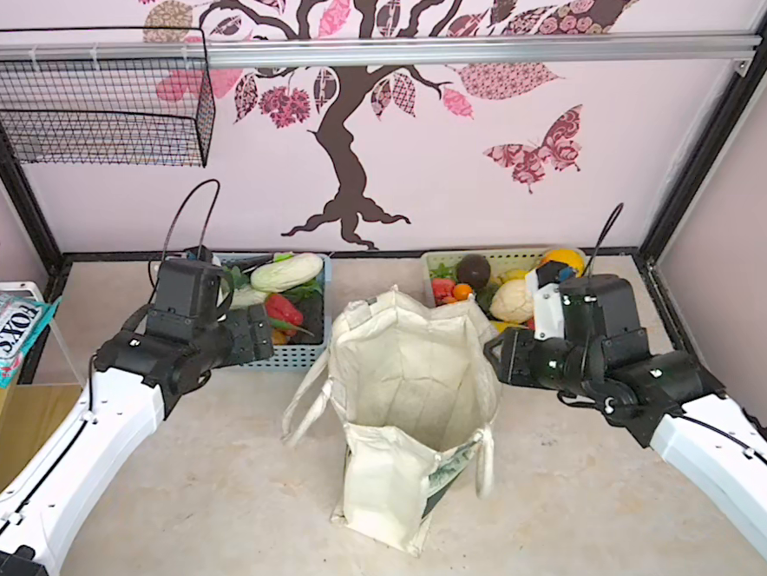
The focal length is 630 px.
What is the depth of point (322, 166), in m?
1.112
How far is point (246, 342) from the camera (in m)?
0.747
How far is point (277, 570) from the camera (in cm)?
87.1
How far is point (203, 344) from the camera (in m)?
0.669
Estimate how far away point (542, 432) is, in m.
0.994
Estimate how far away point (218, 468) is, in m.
0.954
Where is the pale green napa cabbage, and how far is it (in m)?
(282, 273), 1.071 m
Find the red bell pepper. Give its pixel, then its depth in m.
(277, 305), 1.063 m
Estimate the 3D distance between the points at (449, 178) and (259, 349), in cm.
58.5
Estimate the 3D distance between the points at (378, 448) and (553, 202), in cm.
68.3
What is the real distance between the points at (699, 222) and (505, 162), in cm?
37.6
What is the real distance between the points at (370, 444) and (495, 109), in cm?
62.1
